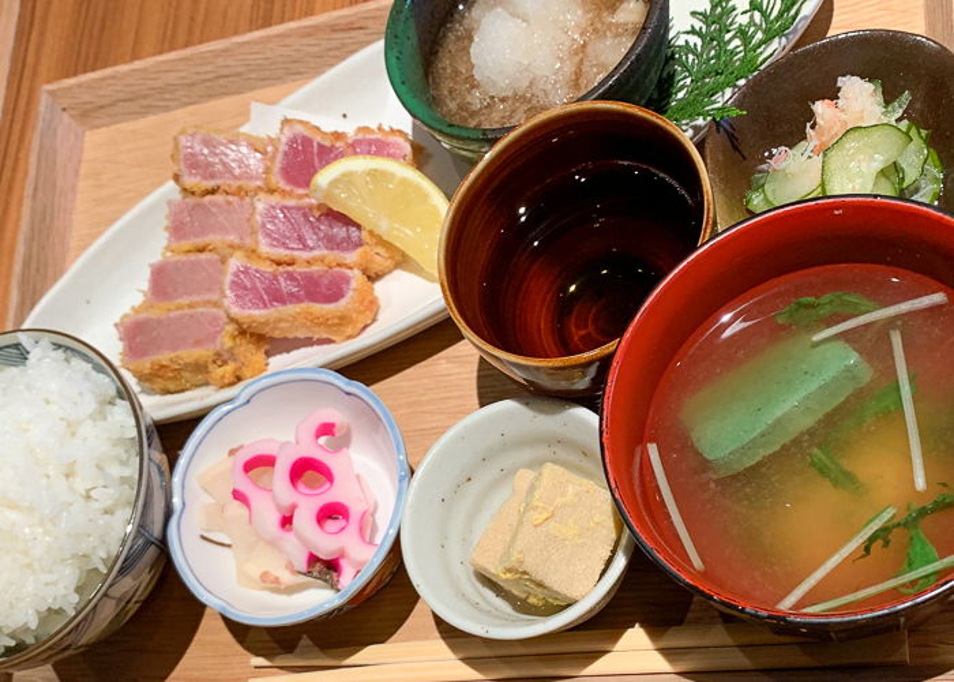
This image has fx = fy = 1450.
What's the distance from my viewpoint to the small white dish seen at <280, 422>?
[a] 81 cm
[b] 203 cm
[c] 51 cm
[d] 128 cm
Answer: c
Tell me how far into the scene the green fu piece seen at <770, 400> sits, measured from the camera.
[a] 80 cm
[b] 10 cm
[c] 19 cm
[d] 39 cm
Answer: d
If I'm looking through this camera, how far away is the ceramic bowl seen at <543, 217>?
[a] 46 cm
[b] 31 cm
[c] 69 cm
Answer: a
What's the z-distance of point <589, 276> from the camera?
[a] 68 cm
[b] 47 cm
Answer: b
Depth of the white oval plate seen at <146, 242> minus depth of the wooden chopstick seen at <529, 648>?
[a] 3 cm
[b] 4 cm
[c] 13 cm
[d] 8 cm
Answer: c
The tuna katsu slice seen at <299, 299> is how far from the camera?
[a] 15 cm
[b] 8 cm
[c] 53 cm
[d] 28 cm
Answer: c
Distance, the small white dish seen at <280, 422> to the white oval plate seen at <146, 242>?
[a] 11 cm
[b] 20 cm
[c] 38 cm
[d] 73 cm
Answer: a
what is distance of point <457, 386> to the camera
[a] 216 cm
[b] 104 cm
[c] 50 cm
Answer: c
